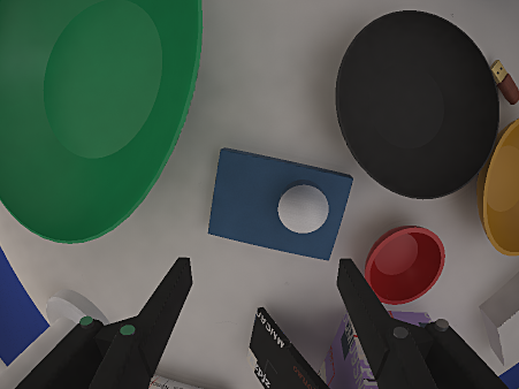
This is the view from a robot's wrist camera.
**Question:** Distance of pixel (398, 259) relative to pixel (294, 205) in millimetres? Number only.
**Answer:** 89

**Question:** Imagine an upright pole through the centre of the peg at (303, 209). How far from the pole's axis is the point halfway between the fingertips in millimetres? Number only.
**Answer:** 26

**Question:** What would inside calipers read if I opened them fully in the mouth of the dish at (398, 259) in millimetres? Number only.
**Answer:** 49

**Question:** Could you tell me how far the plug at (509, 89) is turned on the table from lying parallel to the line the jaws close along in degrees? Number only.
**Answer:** 43

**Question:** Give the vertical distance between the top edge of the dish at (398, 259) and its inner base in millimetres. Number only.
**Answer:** 20

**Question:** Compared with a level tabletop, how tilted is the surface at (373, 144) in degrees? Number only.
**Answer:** 33

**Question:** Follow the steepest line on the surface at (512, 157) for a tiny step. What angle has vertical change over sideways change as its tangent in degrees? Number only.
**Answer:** 0

